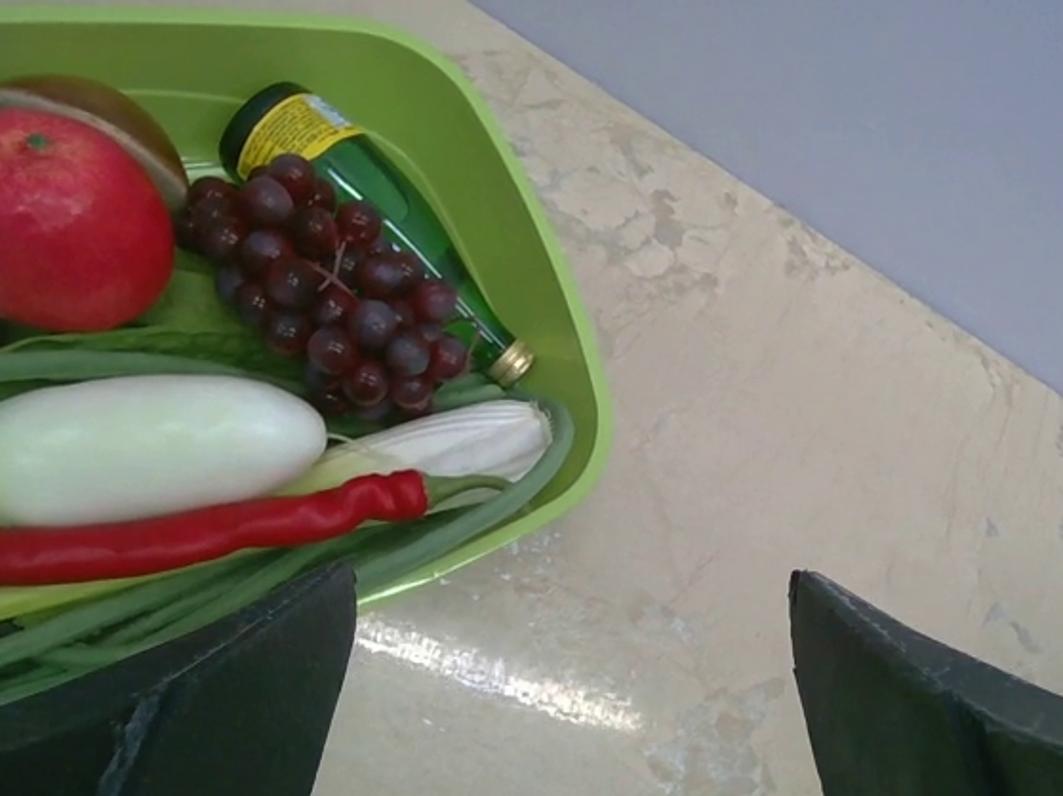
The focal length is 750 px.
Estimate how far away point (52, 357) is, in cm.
27.7
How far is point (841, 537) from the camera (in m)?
0.550
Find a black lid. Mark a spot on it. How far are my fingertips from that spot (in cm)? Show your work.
Where the fingertips would meet: at (569, 585), depth ≈ 14.8 cm
Black lid: at (261, 103), depth ≈ 35.4 cm
Forward = object depth − fingertip depth = 35.4 − 14.8 = 20.6 cm
Right of the fingertips ≈ -16.0 cm
Down from the fingertips ≈ -19.8 cm
Distance = √(forward² + right² + down²) = √(20.6² + (-16.0)² + (-19.8)²) = 32.7 cm
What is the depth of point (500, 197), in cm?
40.6
